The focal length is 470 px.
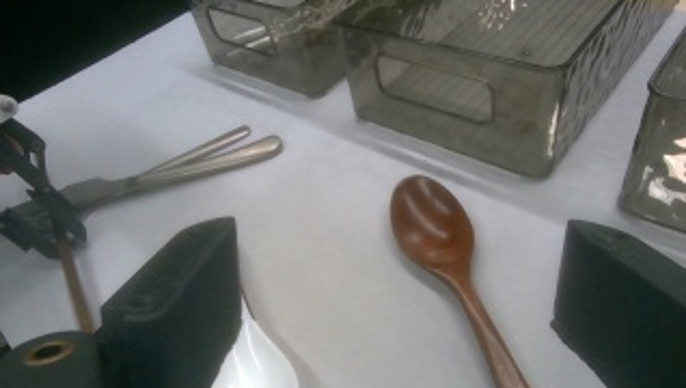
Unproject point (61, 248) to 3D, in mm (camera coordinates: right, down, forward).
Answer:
(-186, 37, 312)

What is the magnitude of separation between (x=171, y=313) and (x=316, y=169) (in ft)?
0.859

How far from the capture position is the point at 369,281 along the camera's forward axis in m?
0.251

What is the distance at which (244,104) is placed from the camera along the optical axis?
0.403 meters

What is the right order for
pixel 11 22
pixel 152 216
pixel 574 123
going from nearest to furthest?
pixel 574 123 → pixel 152 216 → pixel 11 22

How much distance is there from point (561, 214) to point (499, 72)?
86mm

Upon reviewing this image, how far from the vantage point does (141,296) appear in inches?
2.66

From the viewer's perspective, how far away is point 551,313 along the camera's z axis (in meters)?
0.218

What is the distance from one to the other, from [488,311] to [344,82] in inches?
9.38

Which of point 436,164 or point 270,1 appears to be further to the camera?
point 270,1

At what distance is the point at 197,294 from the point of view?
7.4cm

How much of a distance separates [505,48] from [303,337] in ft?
0.941

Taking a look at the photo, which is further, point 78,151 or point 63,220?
point 78,151

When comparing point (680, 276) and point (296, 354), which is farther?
point (296, 354)

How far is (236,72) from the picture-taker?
0.446 metres

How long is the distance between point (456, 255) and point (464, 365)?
0.054 meters

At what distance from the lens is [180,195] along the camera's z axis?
335 mm

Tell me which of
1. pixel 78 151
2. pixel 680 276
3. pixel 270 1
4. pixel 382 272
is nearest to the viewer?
pixel 680 276

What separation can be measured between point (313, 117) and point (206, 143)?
0.086 m

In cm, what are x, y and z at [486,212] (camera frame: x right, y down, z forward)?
(8.3, 1.1, 26.9)

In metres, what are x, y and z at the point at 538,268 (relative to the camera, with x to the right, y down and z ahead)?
(0.100, 0.038, 0.236)

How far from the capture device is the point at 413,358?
21.5 cm

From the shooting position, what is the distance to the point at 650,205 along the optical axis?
0.235m
